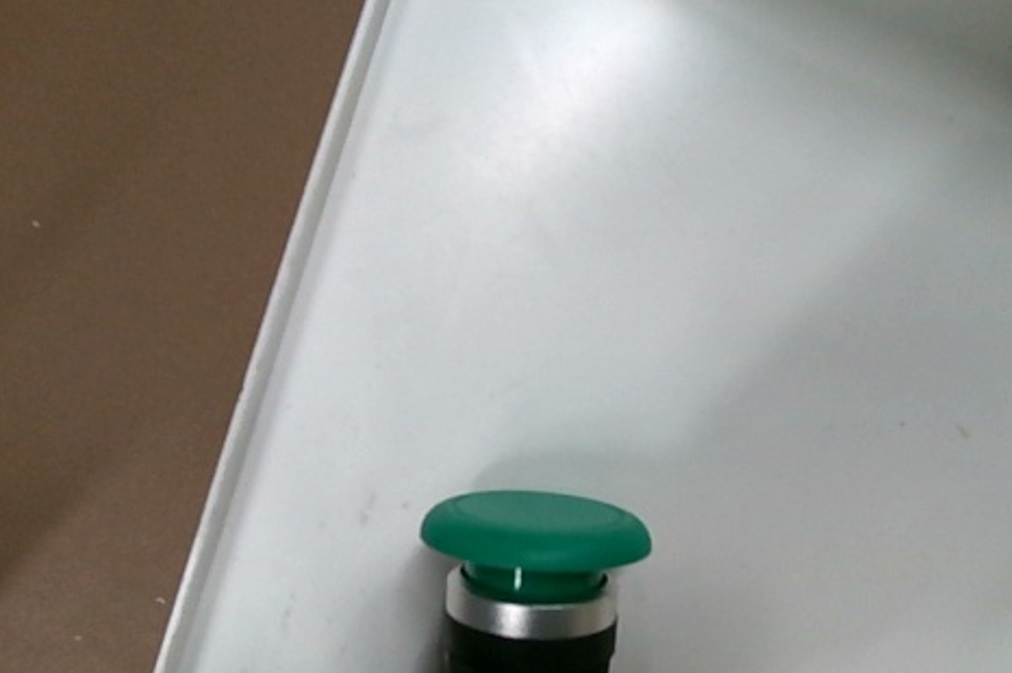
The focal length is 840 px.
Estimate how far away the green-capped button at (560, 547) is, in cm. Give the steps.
Actual size: about 3.6 cm
Opposite edges: (435, 547), (650, 547)
Size in pixels = 650 - 435 = 215 px
Depth = focal length * actual size / size in pixels = 840 * 3.6 / 215 = 14.1 cm
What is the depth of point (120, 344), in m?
0.217
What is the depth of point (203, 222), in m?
0.217
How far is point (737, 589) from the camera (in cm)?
18.1
